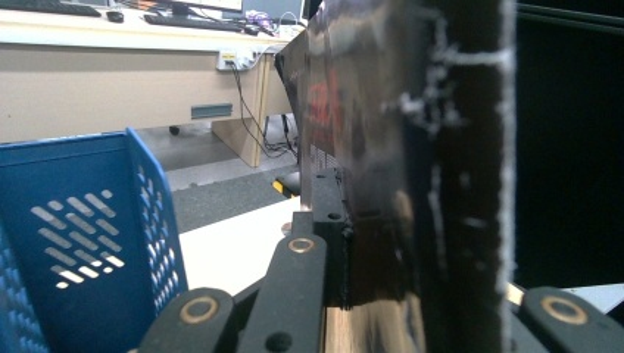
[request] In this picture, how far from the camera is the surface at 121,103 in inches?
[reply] 52.3
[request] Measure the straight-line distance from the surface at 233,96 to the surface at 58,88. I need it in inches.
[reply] 28.1
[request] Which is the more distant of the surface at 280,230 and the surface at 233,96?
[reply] surface at 233,96
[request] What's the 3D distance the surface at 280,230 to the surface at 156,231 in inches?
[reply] 14.1
